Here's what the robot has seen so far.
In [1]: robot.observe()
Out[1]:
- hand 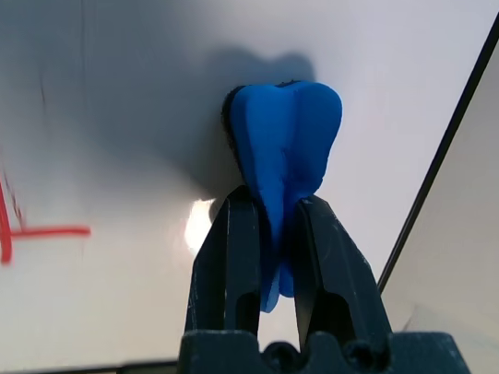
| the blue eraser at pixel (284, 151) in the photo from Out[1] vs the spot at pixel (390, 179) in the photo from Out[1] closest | The blue eraser at pixel (284, 151) in the photo from Out[1] |
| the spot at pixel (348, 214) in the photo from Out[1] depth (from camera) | 161 mm |
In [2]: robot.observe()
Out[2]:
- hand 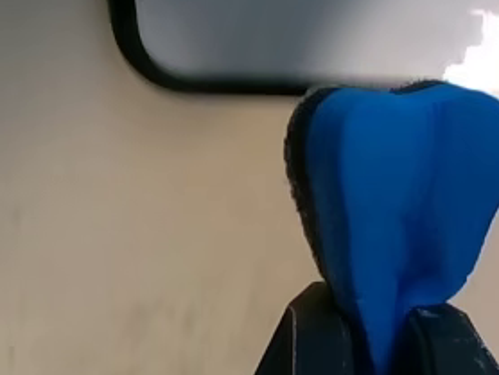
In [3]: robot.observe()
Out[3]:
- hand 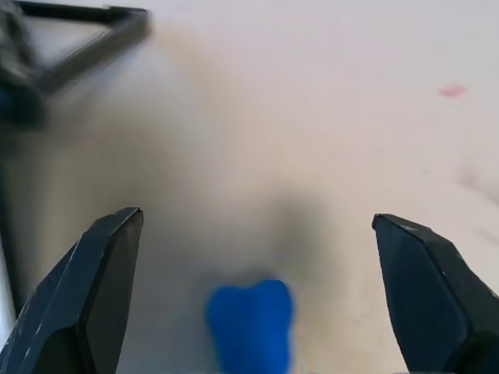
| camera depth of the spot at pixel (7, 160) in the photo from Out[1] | 111 mm |
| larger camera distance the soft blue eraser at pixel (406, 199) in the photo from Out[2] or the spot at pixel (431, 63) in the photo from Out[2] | The spot at pixel (431, 63) in the photo from Out[2] |
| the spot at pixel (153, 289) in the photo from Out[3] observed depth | 187 mm |
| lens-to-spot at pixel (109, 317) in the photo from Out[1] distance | 148 mm |
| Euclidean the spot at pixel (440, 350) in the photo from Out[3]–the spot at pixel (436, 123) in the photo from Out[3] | 134 mm |
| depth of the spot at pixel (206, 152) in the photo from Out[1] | 130 mm |
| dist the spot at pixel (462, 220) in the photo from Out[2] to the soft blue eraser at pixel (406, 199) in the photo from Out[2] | 10 mm |
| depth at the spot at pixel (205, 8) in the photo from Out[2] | 175 mm |
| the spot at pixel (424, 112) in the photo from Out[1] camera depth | 149 mm |
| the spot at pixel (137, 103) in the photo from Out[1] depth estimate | 115 mm |
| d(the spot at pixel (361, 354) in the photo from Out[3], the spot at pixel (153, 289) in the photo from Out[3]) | 95 mm |
